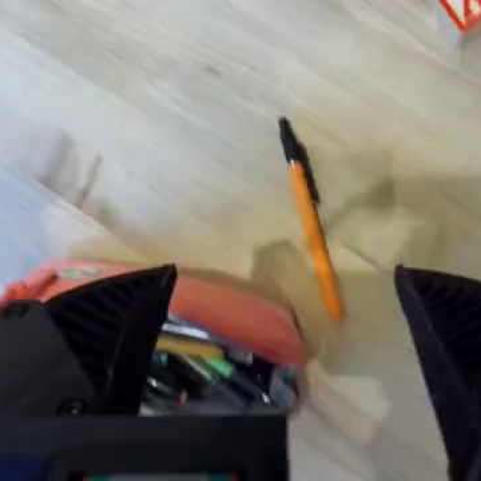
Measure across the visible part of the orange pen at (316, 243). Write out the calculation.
Real size ≈ 14.3 cm
Edge pixels: (289, 123), (334, 320)
Size in the image = √((334 − 289)² + (320 − 123)²) = 202 px
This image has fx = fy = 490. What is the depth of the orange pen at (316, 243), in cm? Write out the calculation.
Depth = focal length × real size ÷ size in the image = 490 × 14.3 ÷ 202 = 34.7 cm
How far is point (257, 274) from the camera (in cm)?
36.2
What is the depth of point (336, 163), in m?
0.348
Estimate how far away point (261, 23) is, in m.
0.357
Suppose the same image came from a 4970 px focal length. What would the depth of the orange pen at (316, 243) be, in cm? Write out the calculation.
Depth = focal length × real size ÷ size in the image = 4970 × 14.3 ÷ 202 = 351.8 cm
